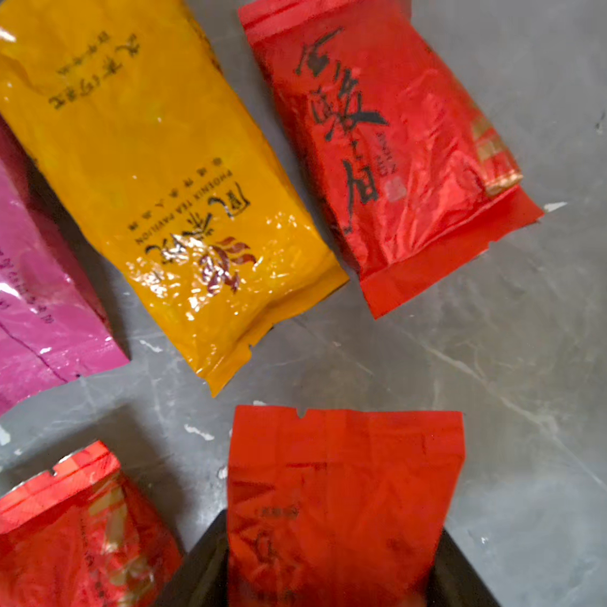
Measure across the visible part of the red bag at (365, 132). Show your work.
Physical size ≈ 4.5 cm
Edges: (305, 165), (459, 83)
Apparent size = √((459 − 305)² + (165 − 83)²) = 174 px
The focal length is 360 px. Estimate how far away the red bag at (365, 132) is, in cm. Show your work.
Depth = focal length × physical size ÷ apparent size = 360 × 4.5 ÷ 174 = 9.3 cm
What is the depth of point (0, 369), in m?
0.113
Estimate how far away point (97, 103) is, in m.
0.091
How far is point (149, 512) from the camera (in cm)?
12.0
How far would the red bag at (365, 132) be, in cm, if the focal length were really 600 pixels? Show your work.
Depth = focal length × physical size ÷ apparent size = 600 × 4.5 ÷ 174 = 15.5 cm
